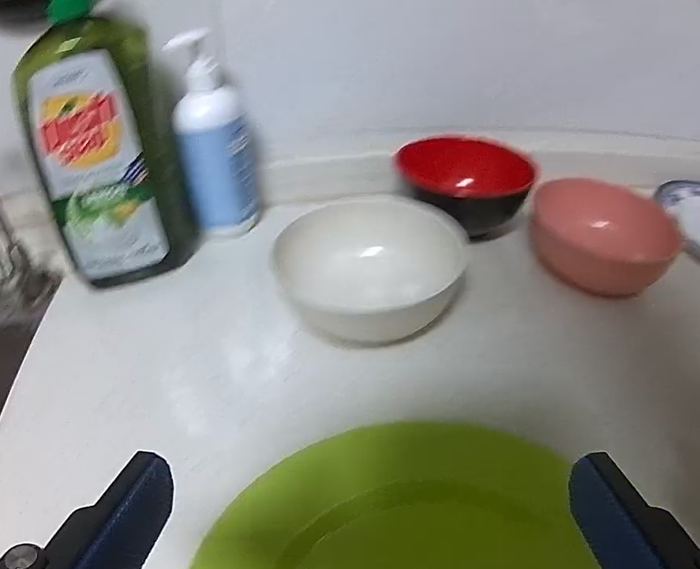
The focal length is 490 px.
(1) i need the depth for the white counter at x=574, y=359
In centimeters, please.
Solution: 29.3 cm
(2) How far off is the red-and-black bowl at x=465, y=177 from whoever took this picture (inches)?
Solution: 17.0 in
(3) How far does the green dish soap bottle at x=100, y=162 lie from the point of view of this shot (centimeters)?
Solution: 31.0 cm
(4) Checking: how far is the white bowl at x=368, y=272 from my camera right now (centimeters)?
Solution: 36.3 cm
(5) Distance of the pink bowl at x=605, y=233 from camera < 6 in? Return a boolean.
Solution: false
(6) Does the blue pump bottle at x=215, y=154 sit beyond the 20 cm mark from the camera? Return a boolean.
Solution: true
